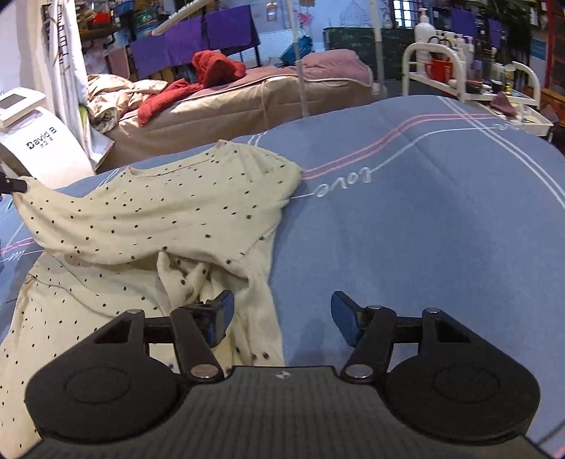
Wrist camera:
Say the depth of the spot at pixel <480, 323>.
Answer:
11.6 cm
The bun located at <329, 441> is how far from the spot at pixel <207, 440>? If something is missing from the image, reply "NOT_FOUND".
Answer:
NOT_FOUND
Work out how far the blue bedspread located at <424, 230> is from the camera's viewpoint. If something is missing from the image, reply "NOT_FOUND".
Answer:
18.8 cm
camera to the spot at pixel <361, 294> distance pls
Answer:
17.8 cm
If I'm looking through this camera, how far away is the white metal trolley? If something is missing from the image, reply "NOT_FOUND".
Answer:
51.1 cm
